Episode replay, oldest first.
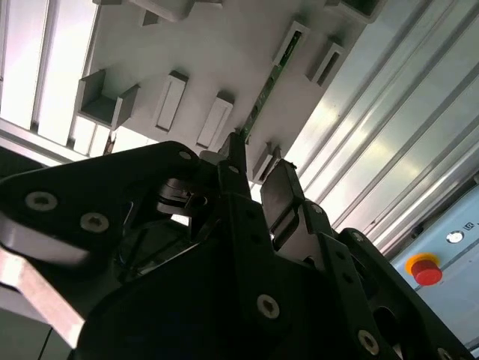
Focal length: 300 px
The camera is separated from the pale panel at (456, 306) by 38.6 centimetres.
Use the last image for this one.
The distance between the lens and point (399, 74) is 27.0 centimetres.
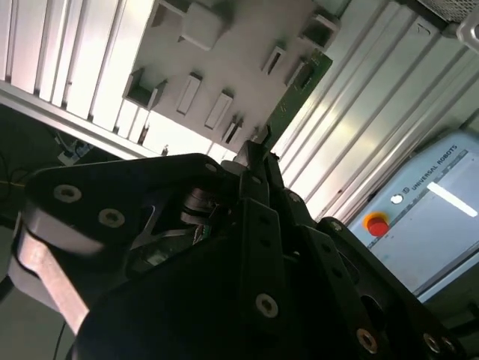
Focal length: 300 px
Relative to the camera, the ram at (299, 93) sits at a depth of 15.8 centimetres.
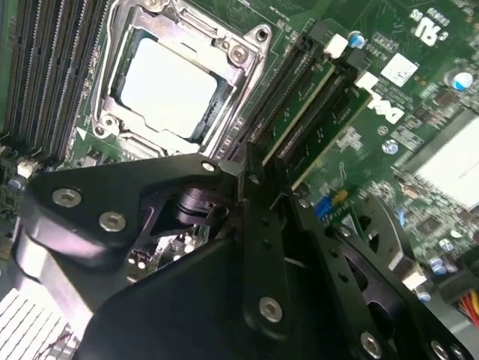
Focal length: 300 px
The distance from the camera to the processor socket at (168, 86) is 15.4 centimetres.
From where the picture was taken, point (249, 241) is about 8.4 centimetres away.
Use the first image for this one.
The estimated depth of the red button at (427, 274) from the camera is 32.5 centimetres.
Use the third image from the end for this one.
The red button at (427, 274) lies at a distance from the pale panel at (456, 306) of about 11.6 centimetres.
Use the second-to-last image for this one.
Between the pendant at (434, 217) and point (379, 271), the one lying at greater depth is the pendant at (434, 217).
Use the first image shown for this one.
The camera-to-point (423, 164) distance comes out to 31.6 centimetres.
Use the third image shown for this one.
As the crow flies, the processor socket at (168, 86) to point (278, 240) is 10.3 centimetres.
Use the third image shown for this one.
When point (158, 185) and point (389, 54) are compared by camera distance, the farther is point (389, 54).
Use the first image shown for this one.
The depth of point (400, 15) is 24.5 centimetres.
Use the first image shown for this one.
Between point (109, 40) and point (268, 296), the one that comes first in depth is point (268, 296).
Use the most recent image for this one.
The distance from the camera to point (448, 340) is 8.4 centimetres.
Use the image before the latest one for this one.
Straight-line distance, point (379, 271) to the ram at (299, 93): 9.6 centimetres.
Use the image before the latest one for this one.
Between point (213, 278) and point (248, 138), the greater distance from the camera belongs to point (248, 138).
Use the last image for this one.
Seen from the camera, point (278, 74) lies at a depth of 15.1 centimetres.
